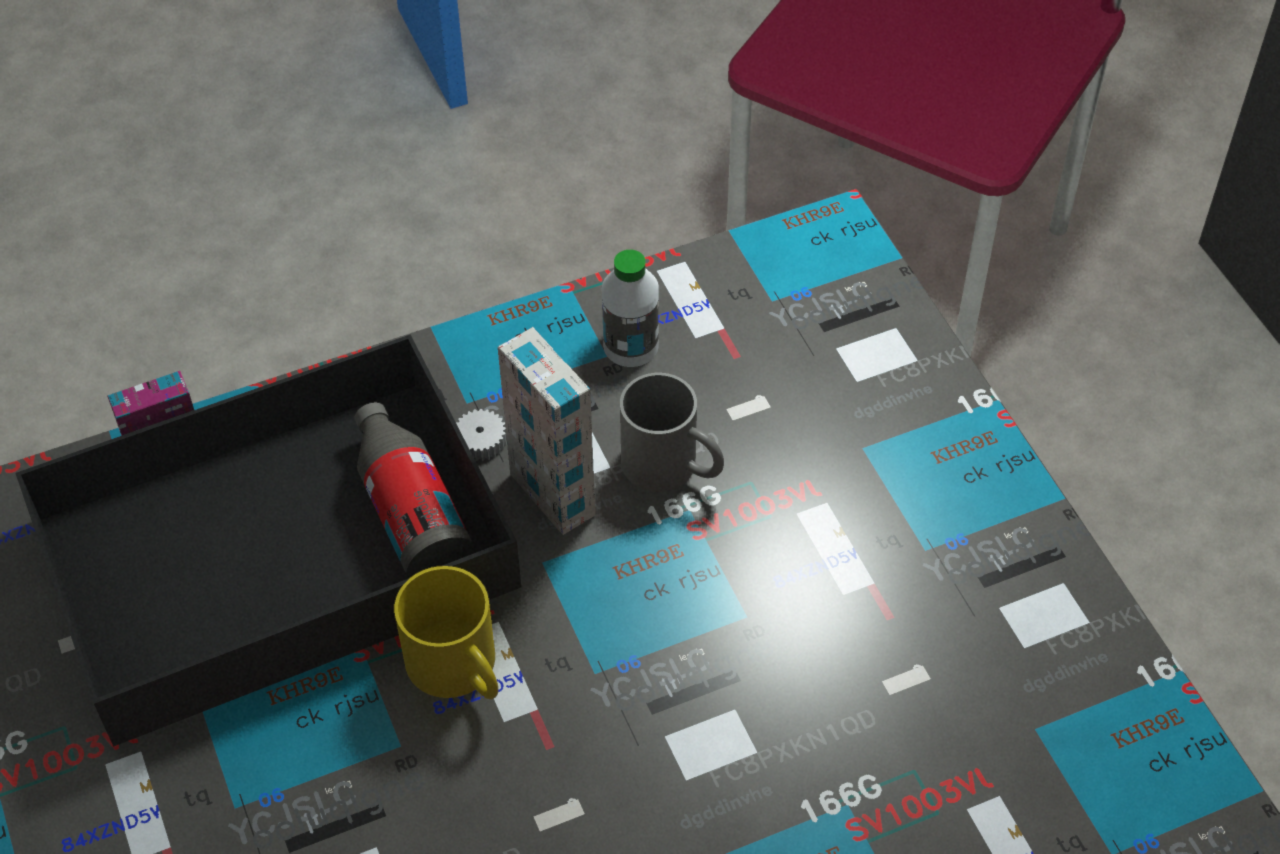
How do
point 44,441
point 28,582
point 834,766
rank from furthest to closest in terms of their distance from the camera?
1. point 44,441
2. point 28,582
3. point 834,766

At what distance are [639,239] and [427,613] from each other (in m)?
1.500

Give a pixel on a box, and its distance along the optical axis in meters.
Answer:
[548, 429], 1.731 meters

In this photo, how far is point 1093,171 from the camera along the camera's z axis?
326.6 centimetres

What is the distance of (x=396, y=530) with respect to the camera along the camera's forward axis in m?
1.785

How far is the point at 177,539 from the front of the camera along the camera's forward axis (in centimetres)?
184.2

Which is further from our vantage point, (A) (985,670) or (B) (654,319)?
(B) (654,319)

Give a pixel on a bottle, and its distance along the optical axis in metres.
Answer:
(408, 494), 1.792 metres

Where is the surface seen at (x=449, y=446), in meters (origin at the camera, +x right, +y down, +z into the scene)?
(-0.179, 0.018, 1.886)

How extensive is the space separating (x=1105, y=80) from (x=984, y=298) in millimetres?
548

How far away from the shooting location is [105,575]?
1.819 meters

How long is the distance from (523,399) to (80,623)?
0.447 metres

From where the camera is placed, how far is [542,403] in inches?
67.36

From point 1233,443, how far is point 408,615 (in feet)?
5.274

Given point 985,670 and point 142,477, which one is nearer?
point 985,670

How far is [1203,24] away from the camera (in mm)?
3476

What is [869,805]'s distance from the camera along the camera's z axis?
168.0cm

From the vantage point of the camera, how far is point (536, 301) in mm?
2017

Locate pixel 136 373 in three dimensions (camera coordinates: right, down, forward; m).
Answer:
(-0.761, -0.081, 3.025)
